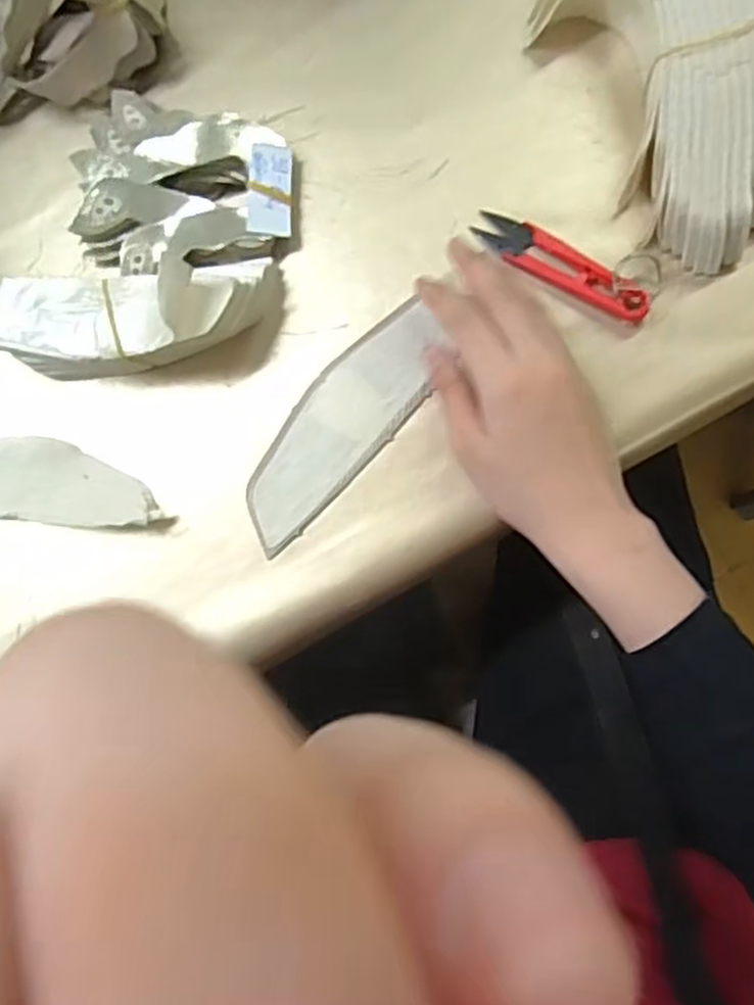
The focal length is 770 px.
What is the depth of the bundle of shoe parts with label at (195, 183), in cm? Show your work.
Edges: (73, 166), (294, 166)
True span ≈ 12.5 cm
Apparent span = 294 - 73 = 221 px
Distance from the camera = focal length * true span / apparent span = 770 * 12.5 / 221 = 43.6 cm
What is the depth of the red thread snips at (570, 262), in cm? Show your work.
Edges: (480, 216), (648, 310)
True span ≈ 10.3 cm
Apparent span = sqrt((648 - 480)^2 + (310 - 216)^2) = 193 px
Distance from the camera = focal length * true span / apparent span = 770 * 10.3 / 193 = 41.1 cm
